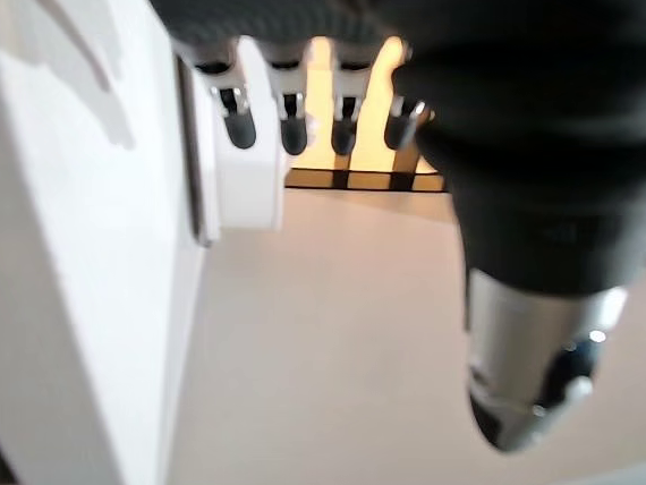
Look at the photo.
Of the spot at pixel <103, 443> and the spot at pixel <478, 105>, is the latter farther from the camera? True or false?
false
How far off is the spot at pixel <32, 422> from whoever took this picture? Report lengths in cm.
12.4cm
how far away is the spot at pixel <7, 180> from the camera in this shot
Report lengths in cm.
9.7cm
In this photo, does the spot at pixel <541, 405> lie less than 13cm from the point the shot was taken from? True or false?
true
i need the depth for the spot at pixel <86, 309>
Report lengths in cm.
14.6cm
